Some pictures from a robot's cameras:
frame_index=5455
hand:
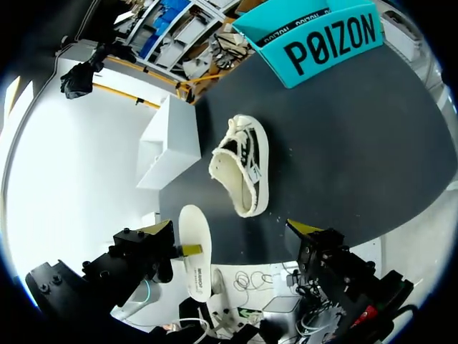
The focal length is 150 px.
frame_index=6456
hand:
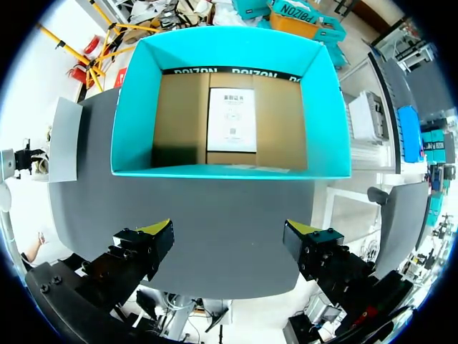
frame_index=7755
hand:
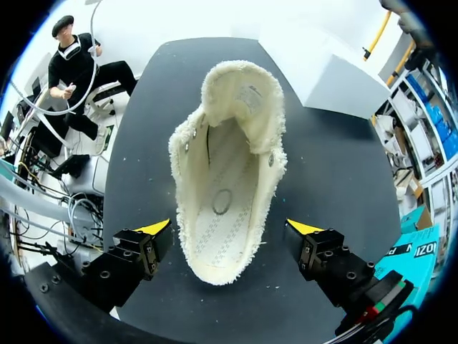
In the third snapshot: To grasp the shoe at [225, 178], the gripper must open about 82 millimeters.
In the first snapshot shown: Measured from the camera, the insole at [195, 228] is 315 millimeters away.
